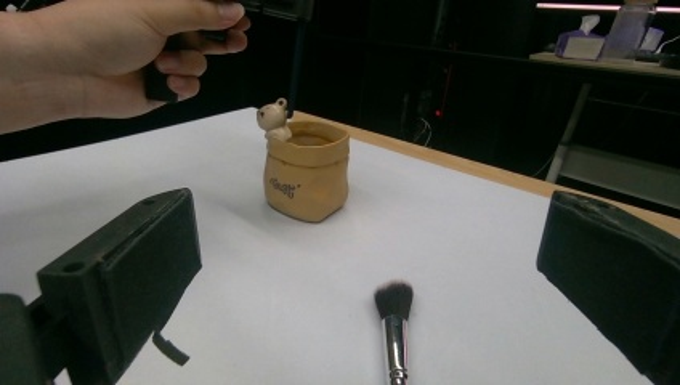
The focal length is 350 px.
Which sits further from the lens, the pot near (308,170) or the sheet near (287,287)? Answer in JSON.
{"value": "pot"}
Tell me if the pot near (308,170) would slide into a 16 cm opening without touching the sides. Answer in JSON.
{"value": true}
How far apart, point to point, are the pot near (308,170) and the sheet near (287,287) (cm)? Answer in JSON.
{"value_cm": 10.2}
